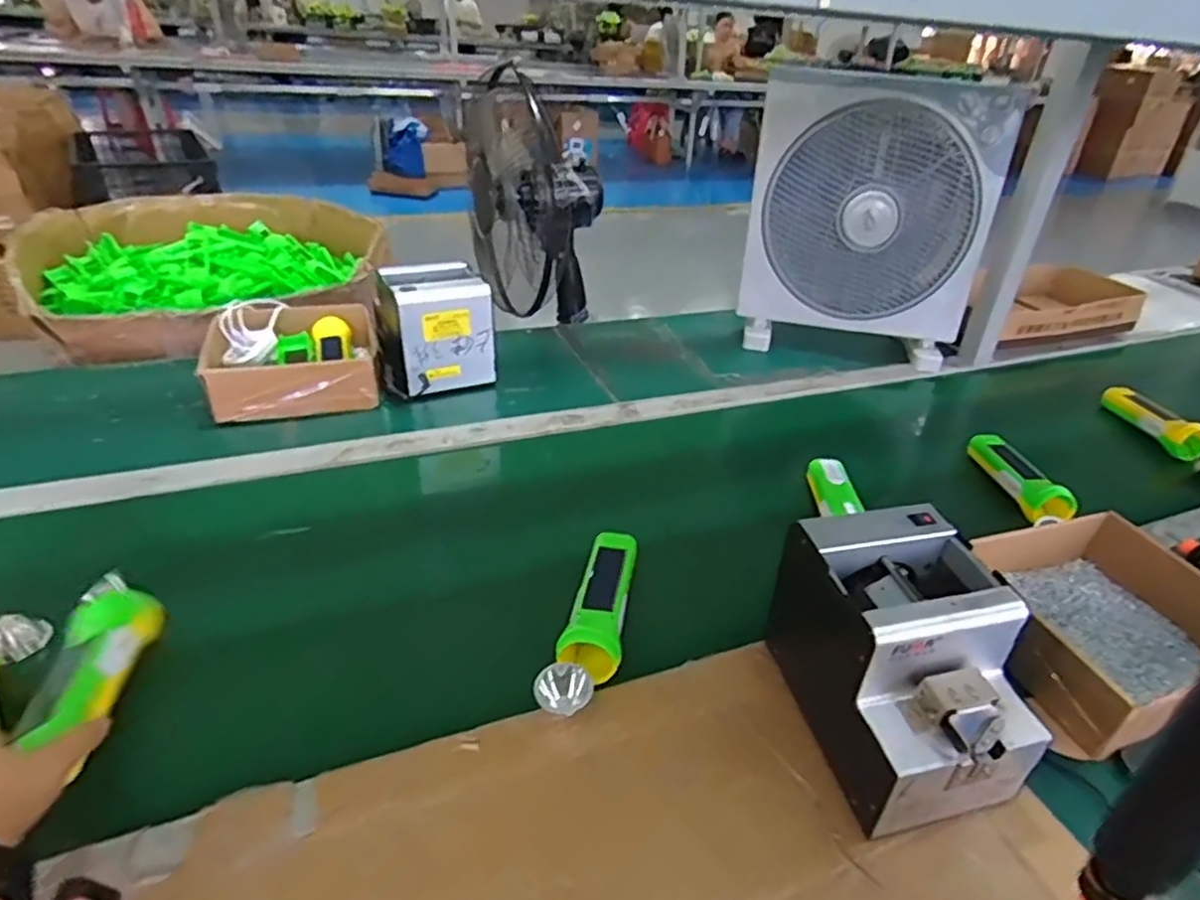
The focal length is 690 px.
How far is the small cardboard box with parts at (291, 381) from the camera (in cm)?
93.6
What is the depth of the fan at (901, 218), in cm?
107.8
